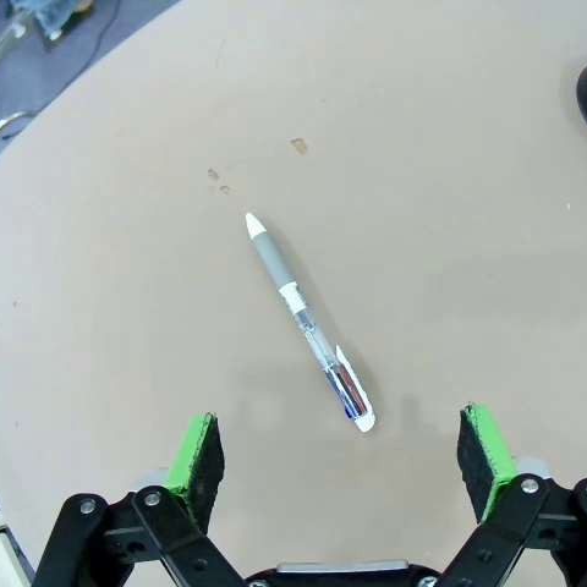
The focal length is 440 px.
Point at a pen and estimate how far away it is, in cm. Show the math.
Pixel: (334, 363)
Endpoints: (250, 213), (370, 427)
Size in the image = √((370 - 250)² + (427 - 213)²) = 245 px
Physical size ≈ 13.9 cm
Depth = focal length × physical size / size in the image = 440 × 13.9 / 245 = 25.0 cm
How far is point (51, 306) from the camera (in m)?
0.28
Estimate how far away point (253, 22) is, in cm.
27.9
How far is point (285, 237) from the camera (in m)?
0.26
